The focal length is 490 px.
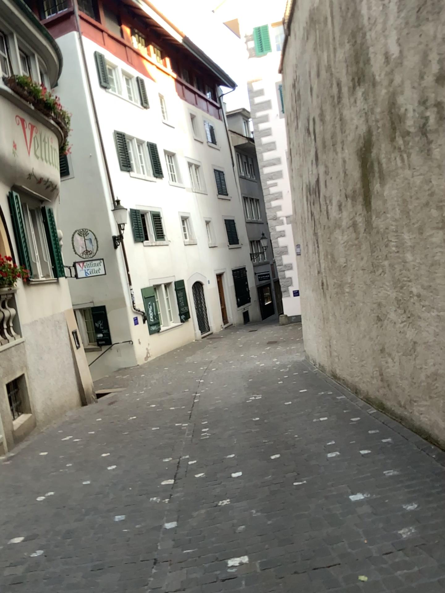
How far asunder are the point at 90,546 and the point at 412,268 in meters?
3.21

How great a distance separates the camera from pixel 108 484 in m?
4.59

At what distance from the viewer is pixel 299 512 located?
3.23 meters

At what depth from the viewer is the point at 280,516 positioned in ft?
10.6

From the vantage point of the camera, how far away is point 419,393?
423cm

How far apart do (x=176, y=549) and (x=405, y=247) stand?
9.49 ft

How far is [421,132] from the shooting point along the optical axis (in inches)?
137

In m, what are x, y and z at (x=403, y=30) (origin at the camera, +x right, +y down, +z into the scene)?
(1.34, -1.92, 3.63)

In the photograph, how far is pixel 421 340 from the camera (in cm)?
409

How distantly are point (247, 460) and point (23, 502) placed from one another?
6.68ft

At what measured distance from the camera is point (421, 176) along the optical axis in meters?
3.58

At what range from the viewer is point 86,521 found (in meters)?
3.73

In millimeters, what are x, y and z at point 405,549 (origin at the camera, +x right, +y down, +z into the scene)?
(956, 1346, 2551)

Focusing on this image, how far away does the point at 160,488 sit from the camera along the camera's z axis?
4.24 m

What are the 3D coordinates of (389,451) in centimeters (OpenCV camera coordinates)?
(140, 135, 411)
